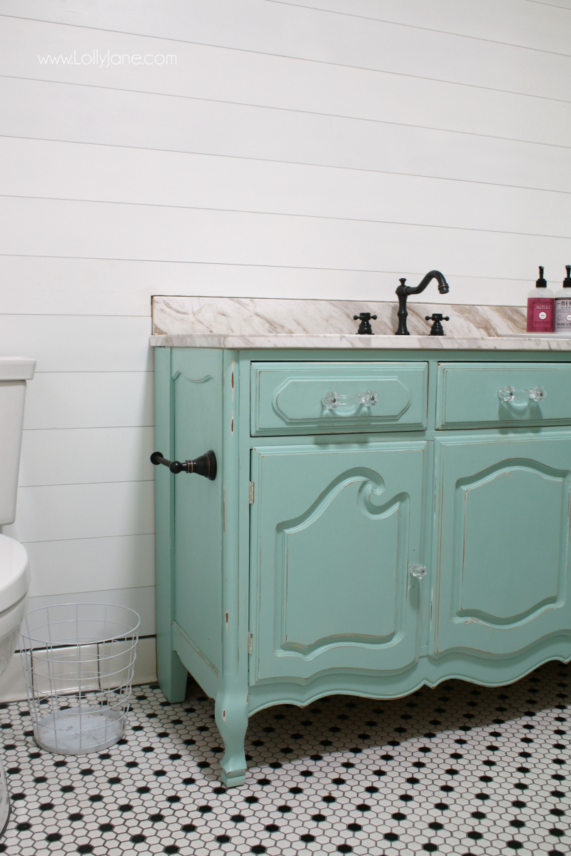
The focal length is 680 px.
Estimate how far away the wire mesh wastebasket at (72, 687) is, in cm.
165.7
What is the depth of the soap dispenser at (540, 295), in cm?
189.4
